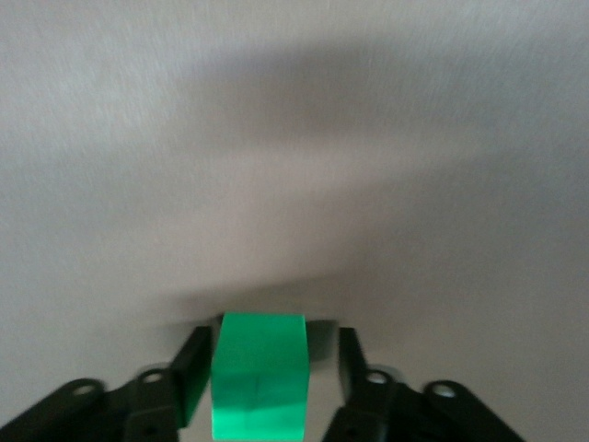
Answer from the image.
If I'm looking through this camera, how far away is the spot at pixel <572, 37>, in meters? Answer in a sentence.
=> That's 0.118 m.
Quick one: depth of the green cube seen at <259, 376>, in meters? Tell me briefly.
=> About 0.121 m.
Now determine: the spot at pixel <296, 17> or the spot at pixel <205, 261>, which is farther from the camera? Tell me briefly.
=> Probably the spot at pixel <205, 261>.
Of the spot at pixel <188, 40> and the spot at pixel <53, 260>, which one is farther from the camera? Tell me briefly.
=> Probably the spot at pixel <53, 260>.
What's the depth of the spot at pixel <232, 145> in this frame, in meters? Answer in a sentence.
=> It's roughly 0.127 m from the lens.
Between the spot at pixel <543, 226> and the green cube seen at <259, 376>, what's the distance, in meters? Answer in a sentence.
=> It comes to 0.124 m.
